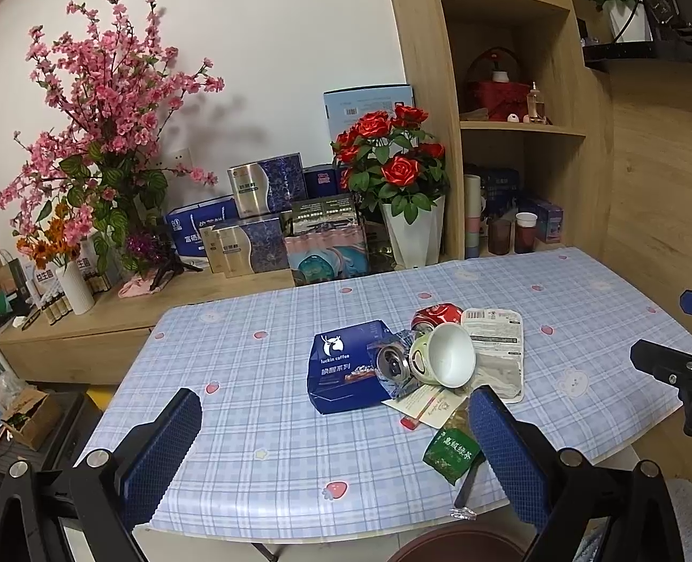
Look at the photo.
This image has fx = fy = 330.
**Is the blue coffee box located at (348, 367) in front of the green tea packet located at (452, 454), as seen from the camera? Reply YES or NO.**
NO

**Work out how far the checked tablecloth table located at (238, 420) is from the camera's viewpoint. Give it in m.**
approximately 0.443 metres

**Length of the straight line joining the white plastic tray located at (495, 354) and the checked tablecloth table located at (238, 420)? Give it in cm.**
approximately 40.8 centimetres

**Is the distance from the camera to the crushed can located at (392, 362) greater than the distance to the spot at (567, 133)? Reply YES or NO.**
NO

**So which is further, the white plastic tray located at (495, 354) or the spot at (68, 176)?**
the spot at (68, 176)

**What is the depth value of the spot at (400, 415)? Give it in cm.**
approximately 42.6 centimetres

